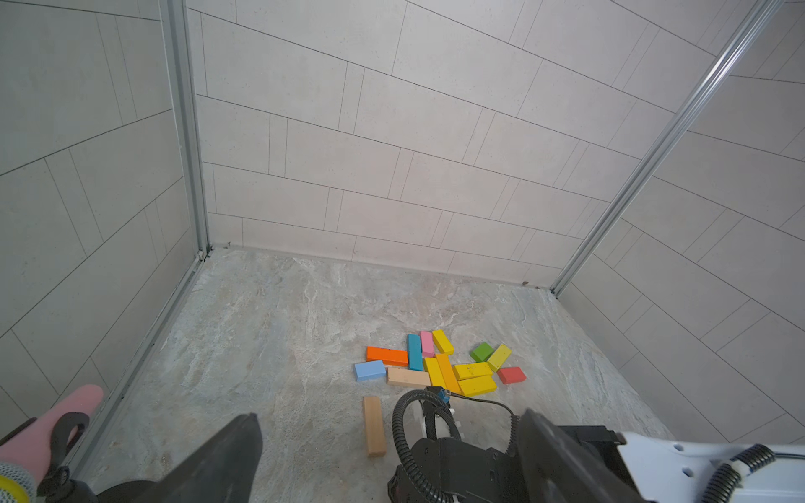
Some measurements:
Operator: how far r the fingers from the wooden block at 373,416
Answer in inches.
Robot: 16.7 in
